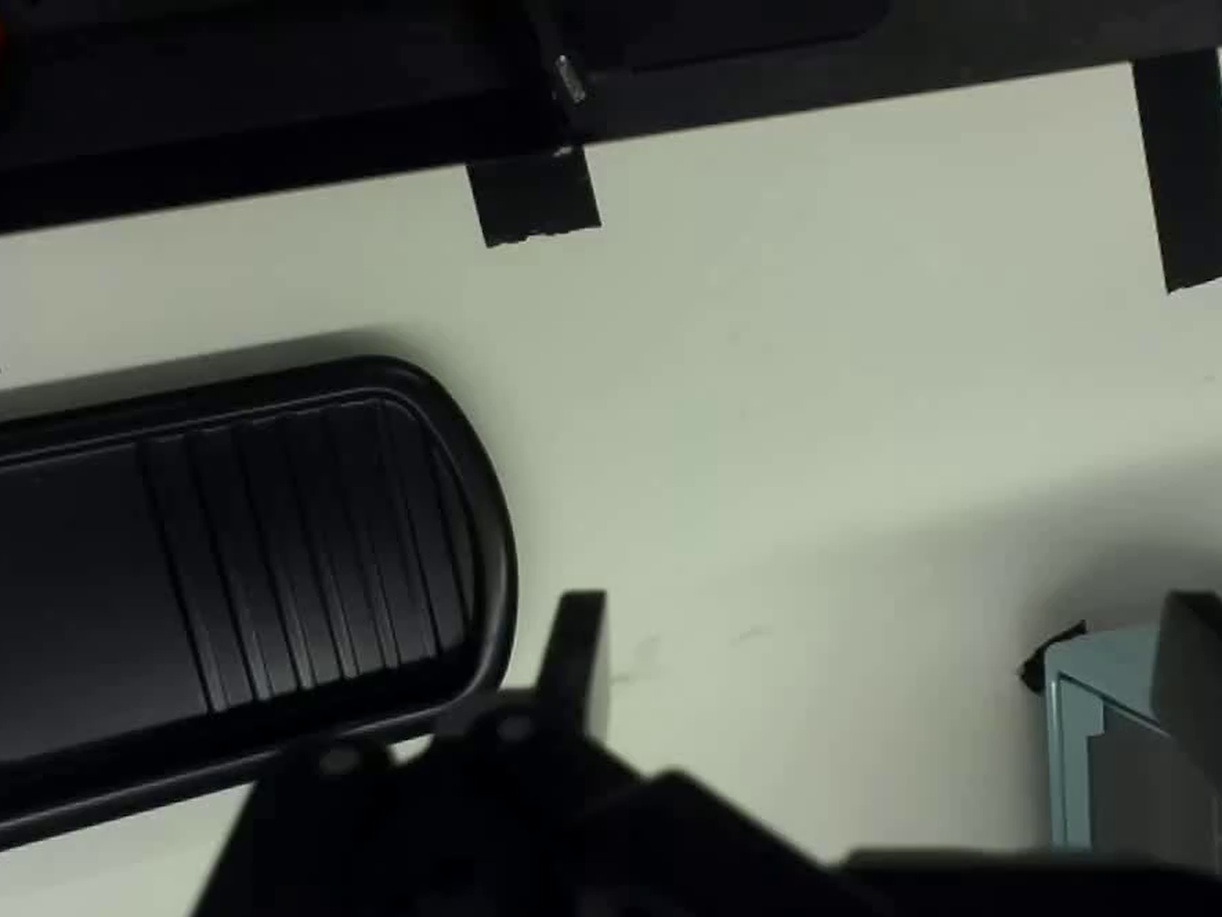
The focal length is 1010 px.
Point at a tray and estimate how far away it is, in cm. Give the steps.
Pixel: (156, 580)
Edges: (110, 404), (180, 799)
Span in the image = √((180 − 110)² + (799 − 404)²) = 401 px
Actual span ≈ 15.5 cm
Depth = focal length × actual span ÷ span in the image = 1010 × 15.5 ÷ 401 = 39.0 cm
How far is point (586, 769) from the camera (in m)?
0.11
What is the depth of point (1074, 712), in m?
0.47
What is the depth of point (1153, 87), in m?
0.49
